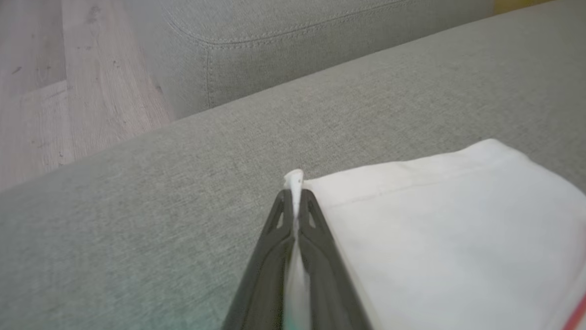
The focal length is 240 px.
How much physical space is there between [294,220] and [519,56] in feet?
0.730

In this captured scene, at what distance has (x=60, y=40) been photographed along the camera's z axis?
0.806 meters

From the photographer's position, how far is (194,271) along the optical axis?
89 millimetres

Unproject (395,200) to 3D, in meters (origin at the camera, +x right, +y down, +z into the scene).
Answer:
(0.043, 0.015, 0.101)

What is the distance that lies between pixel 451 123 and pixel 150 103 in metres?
0.716

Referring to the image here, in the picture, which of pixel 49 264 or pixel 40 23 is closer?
pixel 49 264

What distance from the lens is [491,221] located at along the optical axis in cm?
9.2

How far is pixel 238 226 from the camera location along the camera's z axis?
0.329 feet

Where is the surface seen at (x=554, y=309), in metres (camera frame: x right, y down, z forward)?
(0.086, 0.048, 0.071)

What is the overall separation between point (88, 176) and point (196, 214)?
0.069m

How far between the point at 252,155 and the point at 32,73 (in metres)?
1.008

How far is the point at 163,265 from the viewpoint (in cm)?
9.1

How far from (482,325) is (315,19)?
294 millimetres

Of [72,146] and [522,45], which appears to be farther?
[72,146]

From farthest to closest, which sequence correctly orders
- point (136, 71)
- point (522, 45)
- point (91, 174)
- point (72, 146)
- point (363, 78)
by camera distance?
point (136, 71) > point (72, 146) > point (522, 45) > point (363, 78) > point (91, 174)

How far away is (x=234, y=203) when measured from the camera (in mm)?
107

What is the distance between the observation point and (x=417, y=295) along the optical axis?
0.253 ft

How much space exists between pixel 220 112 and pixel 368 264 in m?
0.120

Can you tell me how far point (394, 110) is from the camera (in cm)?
14.1

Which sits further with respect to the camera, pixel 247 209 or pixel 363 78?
pixel 363 78

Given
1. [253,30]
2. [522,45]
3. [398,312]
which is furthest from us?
[253,30]

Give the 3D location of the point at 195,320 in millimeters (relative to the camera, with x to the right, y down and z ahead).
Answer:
(-34, 53, 79)

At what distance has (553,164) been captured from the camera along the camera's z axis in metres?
0.114
